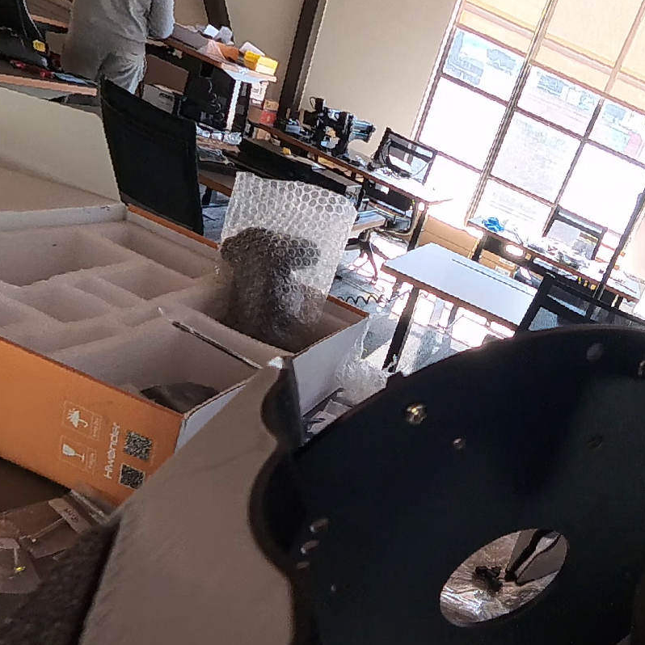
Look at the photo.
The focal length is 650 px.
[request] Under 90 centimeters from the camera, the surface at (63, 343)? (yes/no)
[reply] yes
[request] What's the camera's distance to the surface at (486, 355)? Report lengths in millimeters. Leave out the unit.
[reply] 130
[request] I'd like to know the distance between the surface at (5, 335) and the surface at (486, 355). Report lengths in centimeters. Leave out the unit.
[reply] 44.1
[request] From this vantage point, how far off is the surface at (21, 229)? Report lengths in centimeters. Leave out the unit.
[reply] 68.4
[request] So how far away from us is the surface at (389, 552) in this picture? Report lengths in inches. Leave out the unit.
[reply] 5.9
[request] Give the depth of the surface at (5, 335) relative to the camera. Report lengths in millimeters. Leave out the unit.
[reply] 504
